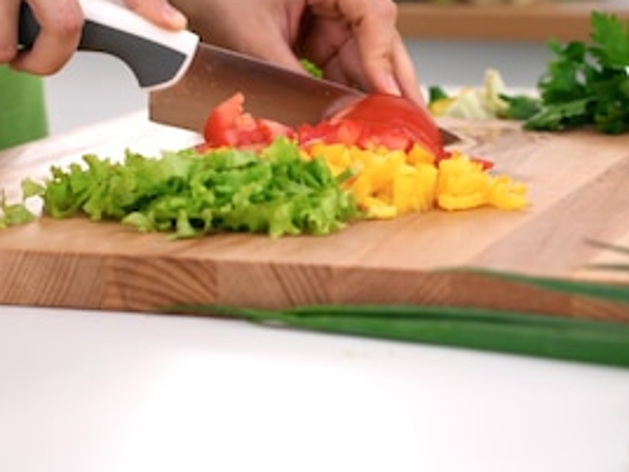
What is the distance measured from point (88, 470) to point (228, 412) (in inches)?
4.3

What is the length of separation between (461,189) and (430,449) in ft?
1.60

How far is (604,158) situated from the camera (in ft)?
5.27

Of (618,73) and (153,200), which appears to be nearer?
(153,200)

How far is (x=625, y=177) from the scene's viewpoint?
4.97 ft

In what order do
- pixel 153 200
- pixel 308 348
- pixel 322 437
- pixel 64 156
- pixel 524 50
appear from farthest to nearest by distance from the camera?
pixel 524 50
pixel 64 156
pixel 153 200
pixel 308 348
pixel 322 437

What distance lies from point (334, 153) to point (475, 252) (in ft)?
0.61

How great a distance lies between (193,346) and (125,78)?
2173 mm

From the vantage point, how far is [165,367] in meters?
1.07

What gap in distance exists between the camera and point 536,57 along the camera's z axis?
10.3ft

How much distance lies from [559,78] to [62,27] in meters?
0.53

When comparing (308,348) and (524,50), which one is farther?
(524,50)

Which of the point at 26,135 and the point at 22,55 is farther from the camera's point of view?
the point at 26,135

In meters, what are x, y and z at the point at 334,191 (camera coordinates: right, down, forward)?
(0.01, -0.03, 1.31)

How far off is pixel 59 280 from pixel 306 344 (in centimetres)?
21

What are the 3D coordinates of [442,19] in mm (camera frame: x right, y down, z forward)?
(198, -334, 3157)

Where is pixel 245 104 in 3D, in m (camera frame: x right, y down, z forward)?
(-0.06, -0.11, 1.64)

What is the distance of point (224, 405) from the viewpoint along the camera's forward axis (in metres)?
0.98

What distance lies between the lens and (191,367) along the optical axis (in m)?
1.07

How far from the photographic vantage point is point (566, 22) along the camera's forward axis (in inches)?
119

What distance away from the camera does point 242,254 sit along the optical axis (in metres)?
1.24

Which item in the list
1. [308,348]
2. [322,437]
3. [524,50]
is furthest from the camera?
[524,50]

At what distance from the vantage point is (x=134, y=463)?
89cm
